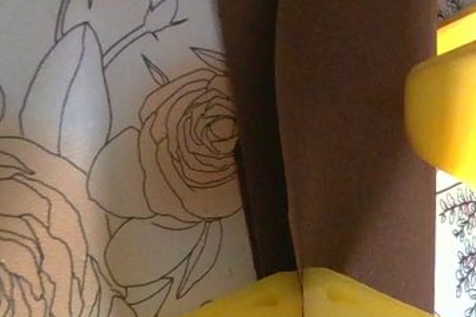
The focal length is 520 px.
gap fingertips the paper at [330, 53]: 47 millimeters.
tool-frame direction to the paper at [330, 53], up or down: Up.
